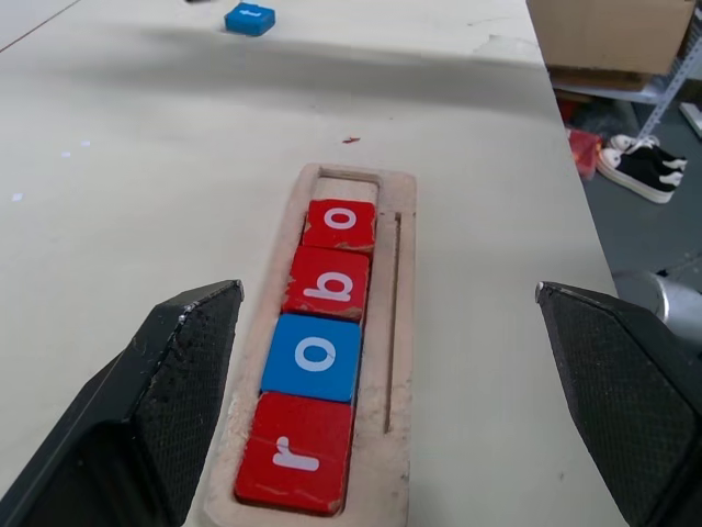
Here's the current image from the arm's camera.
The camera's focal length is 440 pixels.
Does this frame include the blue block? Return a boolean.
true

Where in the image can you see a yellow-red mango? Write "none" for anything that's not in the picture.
none

